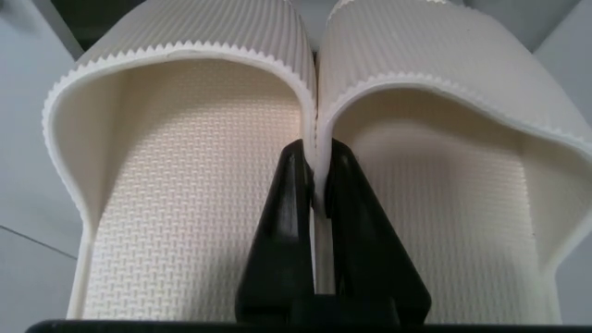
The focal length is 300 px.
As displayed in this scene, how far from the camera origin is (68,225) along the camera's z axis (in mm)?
499
